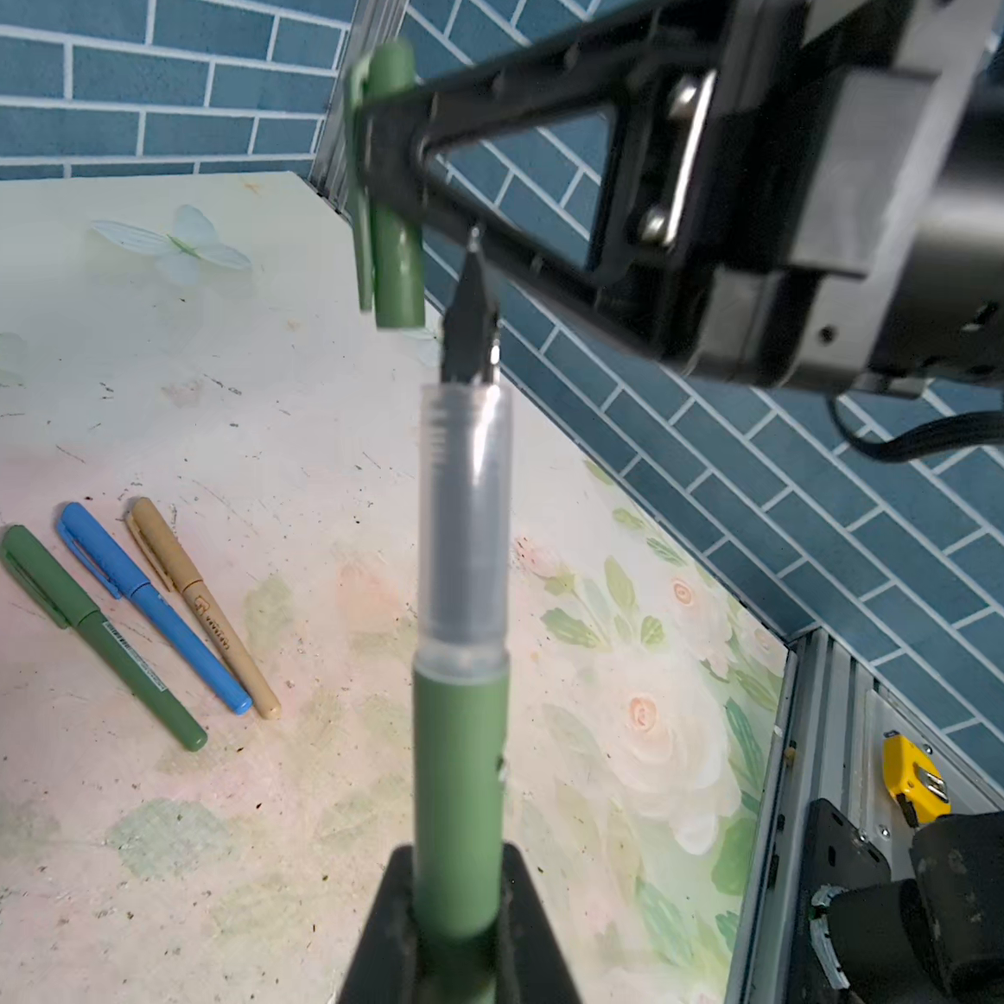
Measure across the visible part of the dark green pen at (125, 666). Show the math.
Physical size ≈ 13.5 cm
Edges: (3, 534), (200, 747)
Apparent size = √((200 - 3)² + (747 - 534)²) = 290 px
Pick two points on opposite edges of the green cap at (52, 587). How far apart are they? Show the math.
Physical size ≈ 5.5 cm
Edges: (2, 533), (82, 619)
Apparent size = √((82 - 2)² + (619 - 533)²) = 117 px
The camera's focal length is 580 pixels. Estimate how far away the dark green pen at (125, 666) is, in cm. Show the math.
Distance from the camera = focal length · physical size / apparent size = 580 · 13.5 / 290 = 27.0 cm
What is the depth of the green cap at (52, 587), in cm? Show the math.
Distance from the camera = focal length · physical size / apparent size = 580 · 5.5 / 117 = 27.3 cm
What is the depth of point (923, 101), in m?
0.088
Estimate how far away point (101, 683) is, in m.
0.272
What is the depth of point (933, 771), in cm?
51.1
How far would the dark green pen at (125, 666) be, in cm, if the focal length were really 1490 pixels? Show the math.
Distance from the camera = focal length · physical size / apparent size = 1490 · 13.5 / 290 = 69.4 cm
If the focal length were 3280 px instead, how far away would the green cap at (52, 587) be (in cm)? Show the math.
Distance from the camera = focal length · physical size / apparent size = 3280 · 5.5 / 117 = 154.2 cm
